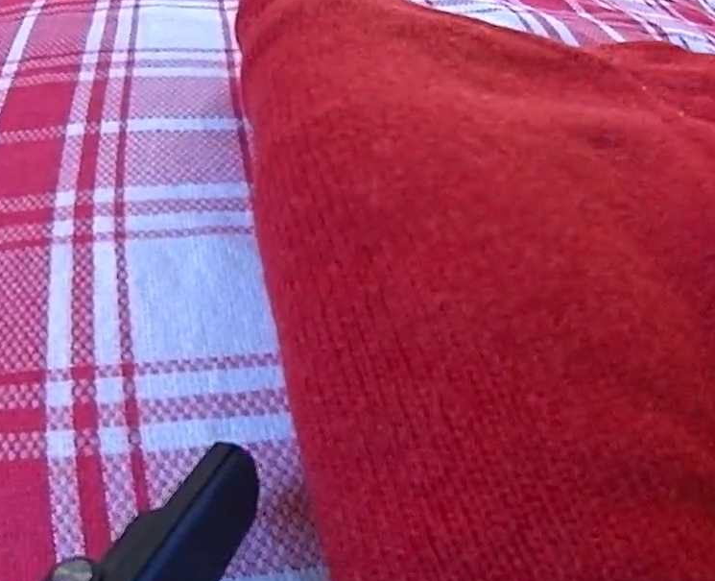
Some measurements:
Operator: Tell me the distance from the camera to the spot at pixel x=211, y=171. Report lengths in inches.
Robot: approx. 7.6 inches
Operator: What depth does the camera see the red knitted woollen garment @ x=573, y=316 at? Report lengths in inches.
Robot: approx. 3.9 inches
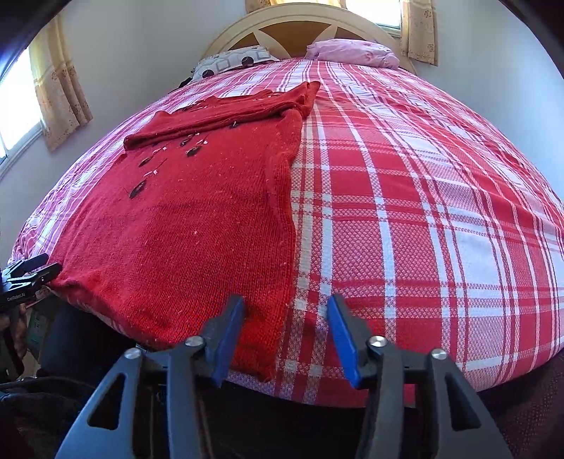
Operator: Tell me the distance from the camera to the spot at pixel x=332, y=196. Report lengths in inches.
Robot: approx. 6.5 inches
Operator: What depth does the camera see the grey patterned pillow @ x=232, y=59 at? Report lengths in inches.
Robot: approx. 40.2 inches
